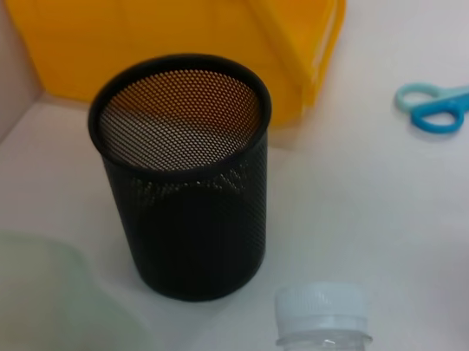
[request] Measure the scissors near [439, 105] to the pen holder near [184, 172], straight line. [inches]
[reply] ~9.3in
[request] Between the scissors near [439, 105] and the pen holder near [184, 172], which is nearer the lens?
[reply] the pen holder
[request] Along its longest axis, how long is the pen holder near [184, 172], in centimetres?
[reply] ~12.8cm
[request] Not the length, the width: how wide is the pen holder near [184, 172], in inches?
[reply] ~2.9in
